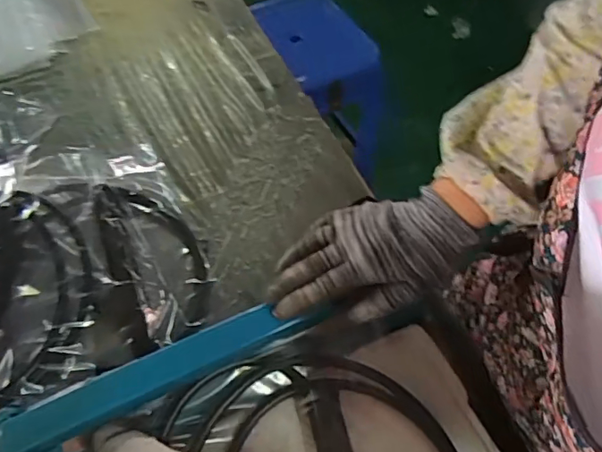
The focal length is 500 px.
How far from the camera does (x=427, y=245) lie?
1.293 feet

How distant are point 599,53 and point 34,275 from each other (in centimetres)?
52.2

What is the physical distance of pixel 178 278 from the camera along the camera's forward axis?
1.744ft

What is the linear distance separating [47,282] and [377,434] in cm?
35.2

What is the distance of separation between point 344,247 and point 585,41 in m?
0.218

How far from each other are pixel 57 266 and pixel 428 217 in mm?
372

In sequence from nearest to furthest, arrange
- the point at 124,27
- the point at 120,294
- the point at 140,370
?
the point at 140,370 → the point at 120,294 → the point at 124,27

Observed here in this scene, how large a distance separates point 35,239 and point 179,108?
26.2 cm

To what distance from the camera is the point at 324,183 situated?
62.7 cm

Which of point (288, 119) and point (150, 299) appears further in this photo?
point (288, 119)

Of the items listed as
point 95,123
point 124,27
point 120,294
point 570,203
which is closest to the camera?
point 570,203

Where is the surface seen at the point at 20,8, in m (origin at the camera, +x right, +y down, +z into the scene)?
(-0.448, -0.347, 0.765)

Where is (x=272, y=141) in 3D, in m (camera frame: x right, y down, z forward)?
(-0.038, -0.109, 0.647)

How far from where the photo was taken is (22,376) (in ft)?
1.470

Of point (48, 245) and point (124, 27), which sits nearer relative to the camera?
point (48, 245)

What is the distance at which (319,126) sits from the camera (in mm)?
668

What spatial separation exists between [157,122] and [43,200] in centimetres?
18.5

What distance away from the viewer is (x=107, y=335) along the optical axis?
0.488m

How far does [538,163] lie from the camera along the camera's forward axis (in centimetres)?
37.8

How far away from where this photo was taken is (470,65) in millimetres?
1909

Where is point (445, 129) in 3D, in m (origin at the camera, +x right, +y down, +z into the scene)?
(0.111, -0.075, 0.400)

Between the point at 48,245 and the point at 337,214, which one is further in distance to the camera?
the point at 48,245

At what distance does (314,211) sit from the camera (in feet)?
1.971
